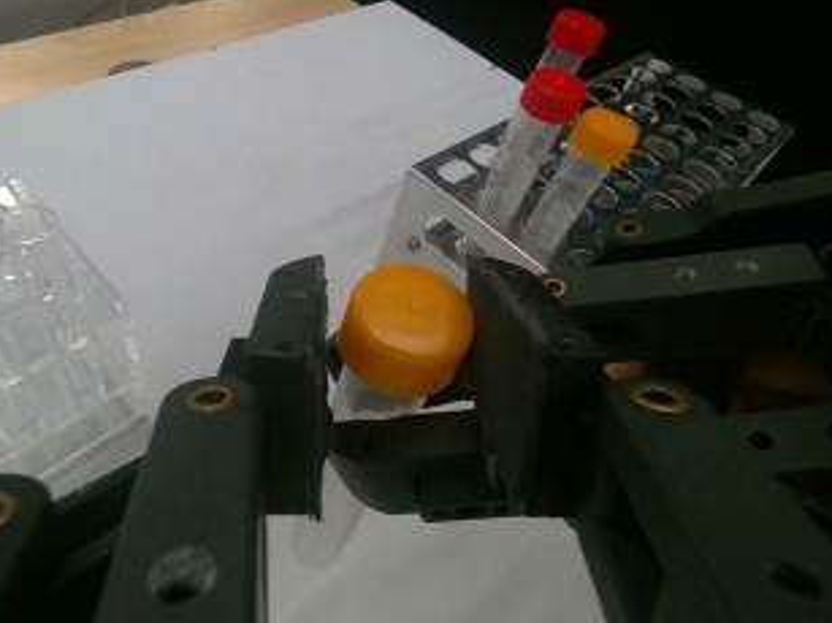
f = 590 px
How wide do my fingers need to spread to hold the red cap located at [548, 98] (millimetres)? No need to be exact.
21

